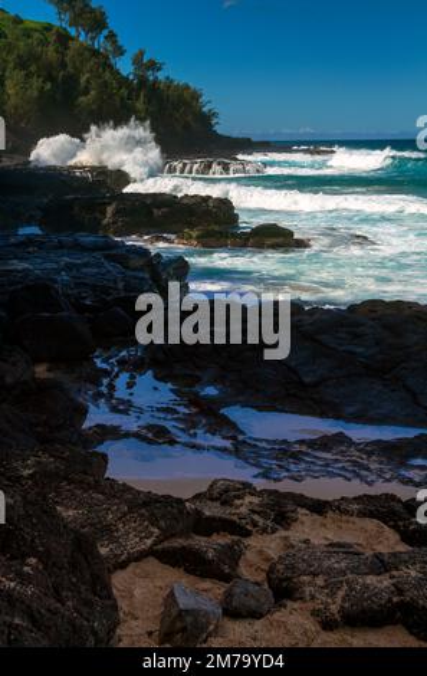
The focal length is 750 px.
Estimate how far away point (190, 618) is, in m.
3.170
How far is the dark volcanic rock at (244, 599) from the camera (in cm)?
347.1
